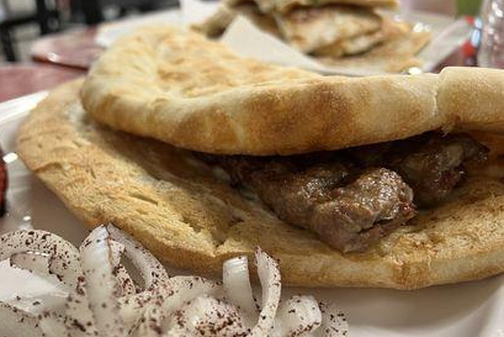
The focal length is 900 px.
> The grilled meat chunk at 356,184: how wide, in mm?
35 mm
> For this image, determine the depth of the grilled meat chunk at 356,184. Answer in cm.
31.1 cm
